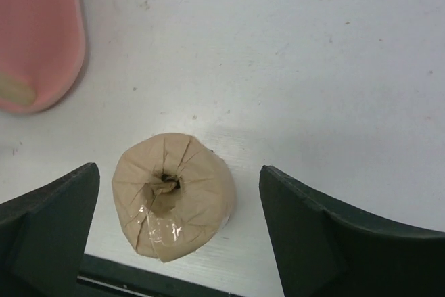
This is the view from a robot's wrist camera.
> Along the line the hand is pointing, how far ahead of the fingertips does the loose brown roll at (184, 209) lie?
0.025 m
